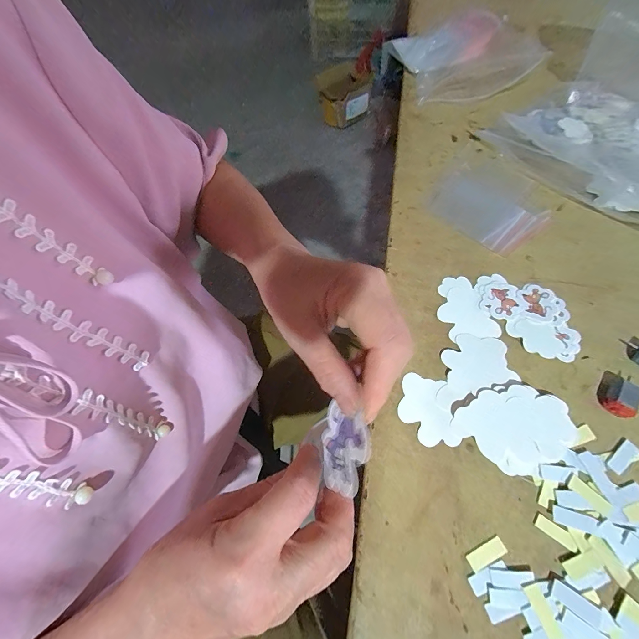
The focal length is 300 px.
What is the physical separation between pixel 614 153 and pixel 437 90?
247mm

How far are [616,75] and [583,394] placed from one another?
1.467 feet

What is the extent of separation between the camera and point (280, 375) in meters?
0.439

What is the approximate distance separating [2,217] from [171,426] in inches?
7.04

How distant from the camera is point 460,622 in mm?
199

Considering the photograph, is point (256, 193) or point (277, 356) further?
point (277, 356)

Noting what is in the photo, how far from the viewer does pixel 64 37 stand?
17.8 centimetres

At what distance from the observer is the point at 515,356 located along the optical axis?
0.273m

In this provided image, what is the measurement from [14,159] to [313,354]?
7.76 inches

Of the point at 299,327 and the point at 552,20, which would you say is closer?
the point at 299,327

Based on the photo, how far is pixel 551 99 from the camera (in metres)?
0.431

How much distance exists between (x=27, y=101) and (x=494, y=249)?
1.276ft

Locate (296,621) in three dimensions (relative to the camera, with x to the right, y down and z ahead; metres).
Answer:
(-0.023, 0.300, 0.300)

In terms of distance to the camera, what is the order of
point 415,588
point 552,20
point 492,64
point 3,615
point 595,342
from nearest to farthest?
point 3,615, point 415,588, point 595,342, point 492,64, point 552,20

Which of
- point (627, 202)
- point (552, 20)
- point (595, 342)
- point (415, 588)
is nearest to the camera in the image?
point (415, 588)

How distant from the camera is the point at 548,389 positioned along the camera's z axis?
259 mm

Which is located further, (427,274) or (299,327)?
(427,274)

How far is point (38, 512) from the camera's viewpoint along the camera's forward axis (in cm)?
17.8

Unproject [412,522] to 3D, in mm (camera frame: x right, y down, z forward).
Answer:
(70, 152, 226)

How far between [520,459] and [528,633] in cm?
10.3

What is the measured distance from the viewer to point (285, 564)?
15.0 centimetres

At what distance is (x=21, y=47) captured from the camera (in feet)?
0.538

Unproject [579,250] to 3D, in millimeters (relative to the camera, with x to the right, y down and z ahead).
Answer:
(276, -73, 319)
